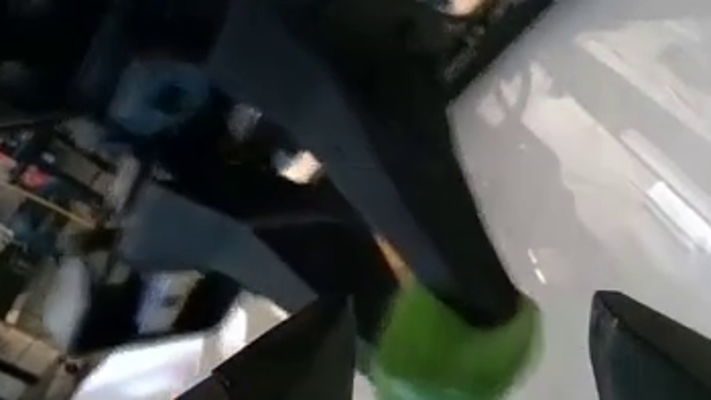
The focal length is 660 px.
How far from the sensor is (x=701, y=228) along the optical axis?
0.902 ft

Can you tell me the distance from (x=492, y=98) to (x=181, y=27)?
13.94 inches

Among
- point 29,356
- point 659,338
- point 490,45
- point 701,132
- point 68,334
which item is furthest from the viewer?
point 29,356

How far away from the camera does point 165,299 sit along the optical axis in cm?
19.9

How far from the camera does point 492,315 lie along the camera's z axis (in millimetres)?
124

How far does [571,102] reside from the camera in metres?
0.40

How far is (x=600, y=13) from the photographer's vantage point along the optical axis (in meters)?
0.44

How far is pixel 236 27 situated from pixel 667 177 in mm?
248

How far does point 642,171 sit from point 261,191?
23.0 cm

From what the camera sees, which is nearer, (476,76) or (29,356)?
(476,76)

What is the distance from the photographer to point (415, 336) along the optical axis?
12.3 centimetres

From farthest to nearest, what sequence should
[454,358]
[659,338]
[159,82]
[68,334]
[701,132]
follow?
[701,132] → [68,334] → [159,82] → [454,358] → [659,338]

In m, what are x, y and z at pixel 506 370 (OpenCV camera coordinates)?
(0.029, 0.032, 0.122)

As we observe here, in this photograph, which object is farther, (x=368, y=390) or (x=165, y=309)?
(x=368, y=390)

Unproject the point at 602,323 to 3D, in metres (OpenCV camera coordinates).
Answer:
(0.037, 0.019, 0.096)

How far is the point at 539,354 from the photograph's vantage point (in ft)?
1.01

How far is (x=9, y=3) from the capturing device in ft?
0.45

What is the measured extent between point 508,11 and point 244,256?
15.99 inches

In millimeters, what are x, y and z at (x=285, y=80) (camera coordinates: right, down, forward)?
(-14, -24, 134)

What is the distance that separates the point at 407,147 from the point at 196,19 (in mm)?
60

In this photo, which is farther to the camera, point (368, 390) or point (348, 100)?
point (368, 390)

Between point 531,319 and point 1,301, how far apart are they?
512.3cm

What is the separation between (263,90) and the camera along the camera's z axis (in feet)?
0.45
